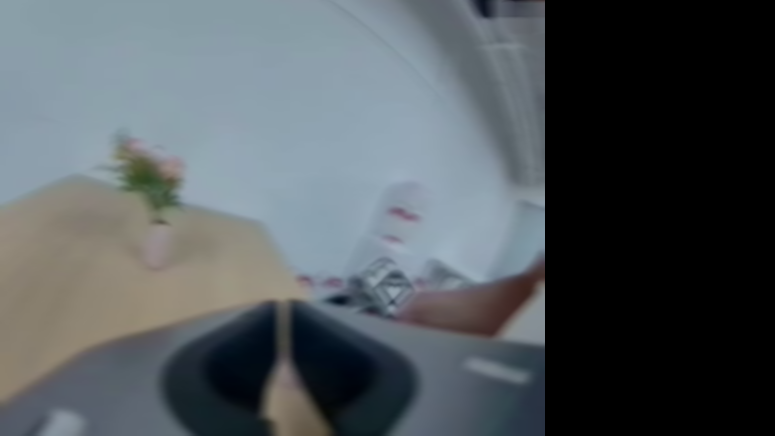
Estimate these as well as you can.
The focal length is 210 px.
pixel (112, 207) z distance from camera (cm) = 67.0
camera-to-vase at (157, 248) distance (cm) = 46.7
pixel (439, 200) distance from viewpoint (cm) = 182.4
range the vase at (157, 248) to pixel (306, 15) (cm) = 131.0
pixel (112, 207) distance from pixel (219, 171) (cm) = 51.6
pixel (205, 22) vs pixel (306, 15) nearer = pixel (205, 22)
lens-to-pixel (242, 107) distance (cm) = 92.4
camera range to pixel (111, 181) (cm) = 84.7
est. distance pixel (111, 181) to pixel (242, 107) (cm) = 73.9
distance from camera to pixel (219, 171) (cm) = 101.0
